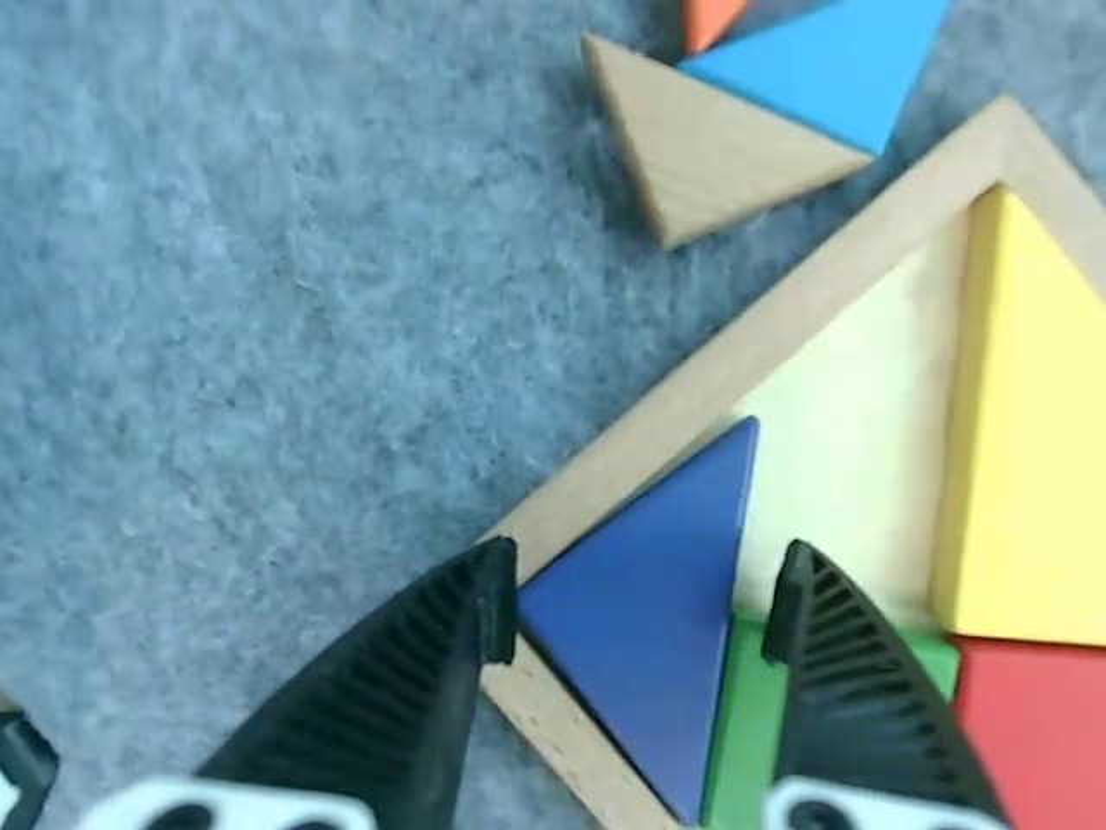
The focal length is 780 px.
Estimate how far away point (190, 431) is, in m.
0.130
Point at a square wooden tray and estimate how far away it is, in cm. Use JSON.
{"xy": [762, 346], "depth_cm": 12.0}
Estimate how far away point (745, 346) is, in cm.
12.0
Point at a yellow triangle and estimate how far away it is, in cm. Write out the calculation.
Location: (1036, 433)
Edges: (1020, 201), (1020, 638)
Span in pixels = 638 - 201 = 437 px
Physical span ≈ 6.6 cm
Distance from the camera = focal length * physical span / span in pixels = 780 * 6.6 / 437 = 11.8 cm
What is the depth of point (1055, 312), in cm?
11.8
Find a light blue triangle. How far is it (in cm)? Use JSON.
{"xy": [830, 63], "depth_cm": 11.7}
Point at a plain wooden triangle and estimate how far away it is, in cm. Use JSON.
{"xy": [709, 147], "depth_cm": 11.7}
